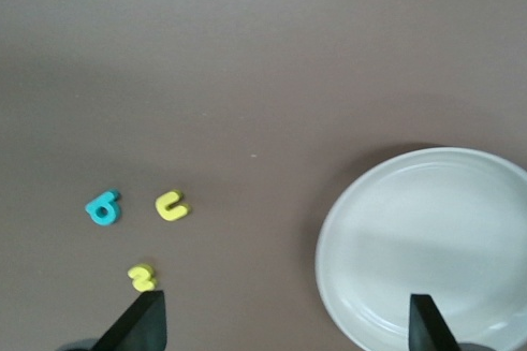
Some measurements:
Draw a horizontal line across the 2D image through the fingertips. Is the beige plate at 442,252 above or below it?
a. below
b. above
b
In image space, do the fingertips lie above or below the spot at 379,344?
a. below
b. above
b
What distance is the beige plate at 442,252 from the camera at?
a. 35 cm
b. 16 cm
a
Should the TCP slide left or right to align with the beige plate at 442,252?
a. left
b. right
b
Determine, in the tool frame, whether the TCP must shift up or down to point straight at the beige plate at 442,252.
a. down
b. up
a
